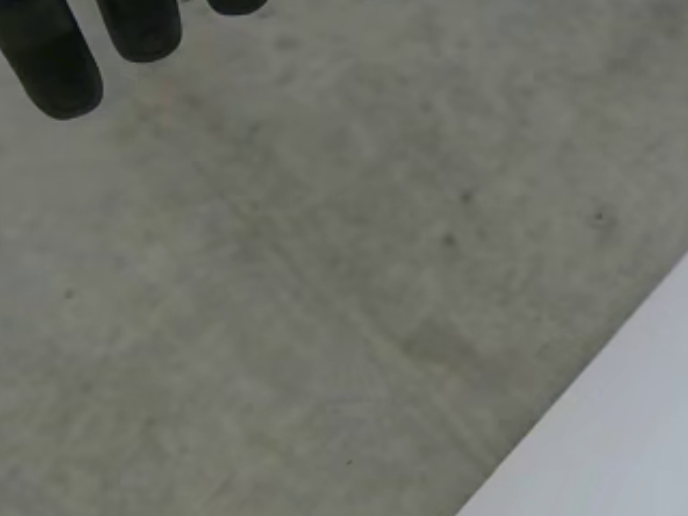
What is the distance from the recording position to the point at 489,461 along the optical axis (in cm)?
64.7

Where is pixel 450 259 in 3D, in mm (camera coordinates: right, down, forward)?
(85, 1, 667)

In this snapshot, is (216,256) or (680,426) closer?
(680,426)

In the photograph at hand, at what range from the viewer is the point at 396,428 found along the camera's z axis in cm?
63.7

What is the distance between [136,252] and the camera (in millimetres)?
620

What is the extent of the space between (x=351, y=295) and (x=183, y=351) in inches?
5.16

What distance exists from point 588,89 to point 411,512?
15.04 inches

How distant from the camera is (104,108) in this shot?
2.071 feet

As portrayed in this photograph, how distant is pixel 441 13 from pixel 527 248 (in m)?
0.20

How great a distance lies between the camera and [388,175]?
66.8 cm

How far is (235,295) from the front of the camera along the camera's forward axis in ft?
2.06

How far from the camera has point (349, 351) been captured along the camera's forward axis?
0.64 meters

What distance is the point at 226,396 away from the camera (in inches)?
24.24

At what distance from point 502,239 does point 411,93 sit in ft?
0.45

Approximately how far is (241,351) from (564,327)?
260 millimetres

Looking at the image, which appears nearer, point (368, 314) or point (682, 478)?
point (682, 478)

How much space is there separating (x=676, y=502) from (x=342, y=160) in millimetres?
367

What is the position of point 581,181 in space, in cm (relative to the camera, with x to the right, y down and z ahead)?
(19.9, -6.4, 70.1)

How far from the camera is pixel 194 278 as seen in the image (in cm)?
62.5

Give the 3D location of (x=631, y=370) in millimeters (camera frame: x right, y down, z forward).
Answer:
(205, 81, 588)
